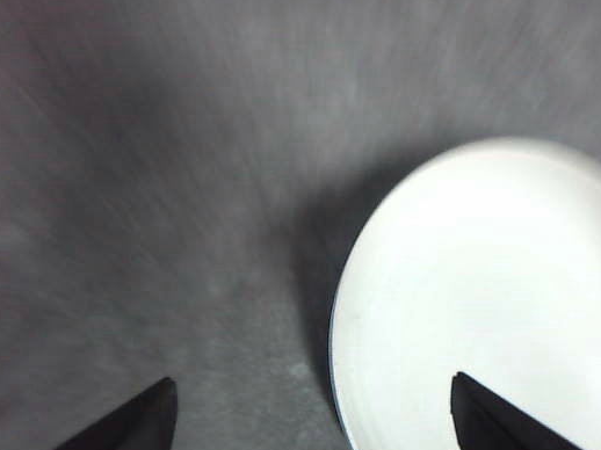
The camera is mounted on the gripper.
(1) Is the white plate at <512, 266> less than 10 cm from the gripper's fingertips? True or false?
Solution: False
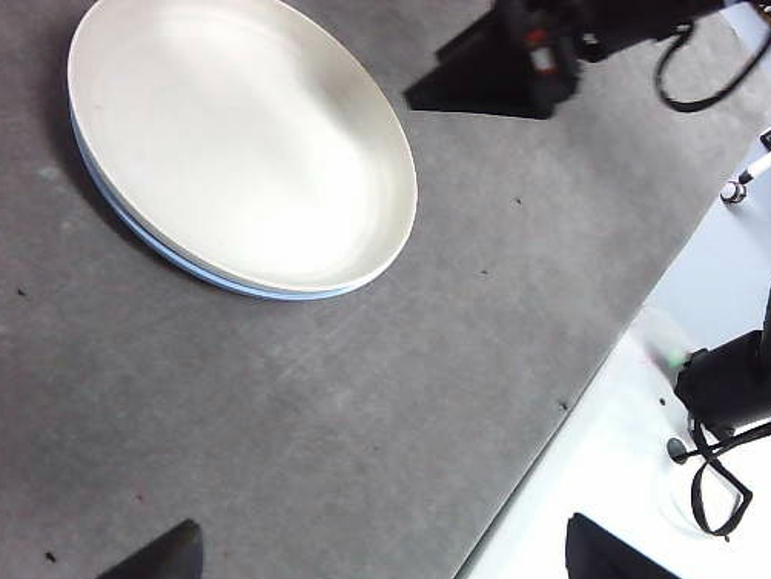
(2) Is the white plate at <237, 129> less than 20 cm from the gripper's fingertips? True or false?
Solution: False
